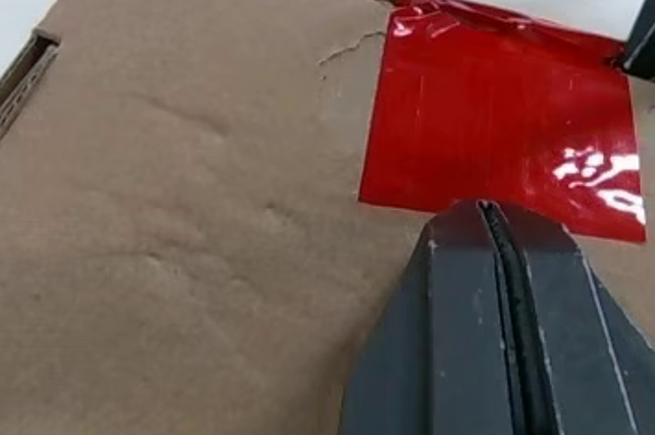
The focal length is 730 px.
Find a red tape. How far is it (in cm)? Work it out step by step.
Pixel: (500, 105)
Opposite edges: (377, 94), (633, 131)
Size in the image = sqrt((633 - 377)**2 + (131 - 94)**2) = 259 px
True size ~ 4.5 cm
Distance = focal length * true size / size in the image = 730 * 4.5 / 259 = 12.7 cm
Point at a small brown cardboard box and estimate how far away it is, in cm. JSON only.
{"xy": [107, 321], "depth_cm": 8.9}
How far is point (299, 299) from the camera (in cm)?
9.5
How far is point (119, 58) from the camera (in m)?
0.110
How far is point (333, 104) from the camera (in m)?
0.114
